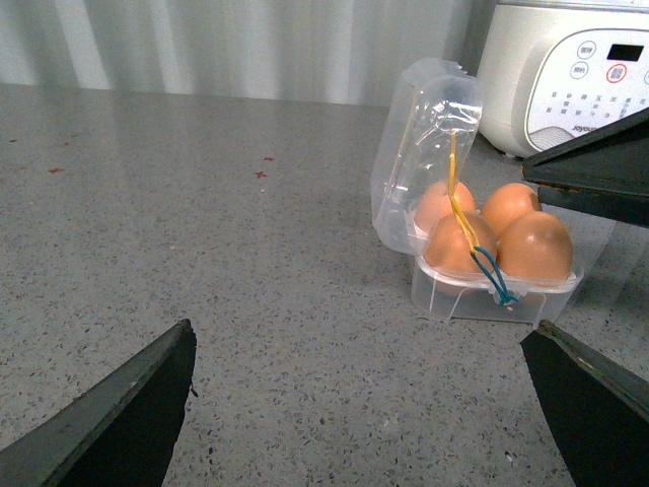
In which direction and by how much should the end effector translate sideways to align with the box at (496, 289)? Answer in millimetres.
right 87
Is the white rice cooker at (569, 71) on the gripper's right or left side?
right
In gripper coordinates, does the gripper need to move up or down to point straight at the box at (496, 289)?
down
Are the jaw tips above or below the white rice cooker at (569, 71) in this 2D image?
below
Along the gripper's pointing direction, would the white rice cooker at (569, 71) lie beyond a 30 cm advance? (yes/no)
yes
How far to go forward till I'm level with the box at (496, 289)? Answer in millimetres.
106
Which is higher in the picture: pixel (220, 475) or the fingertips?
the fingertips
